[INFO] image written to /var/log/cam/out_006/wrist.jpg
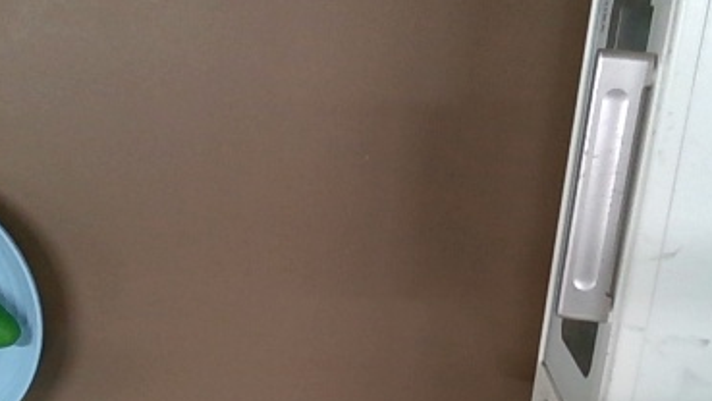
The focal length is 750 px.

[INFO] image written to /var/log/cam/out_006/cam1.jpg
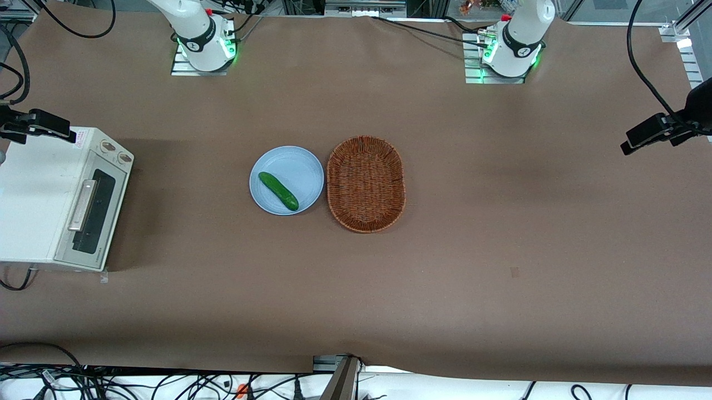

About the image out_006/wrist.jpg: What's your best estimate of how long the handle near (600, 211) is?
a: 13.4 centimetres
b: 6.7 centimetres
a: 13.4 centimetres
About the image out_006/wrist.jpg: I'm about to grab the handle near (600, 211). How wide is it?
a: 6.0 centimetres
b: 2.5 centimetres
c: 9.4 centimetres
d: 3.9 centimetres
b: 2.5 centimetres
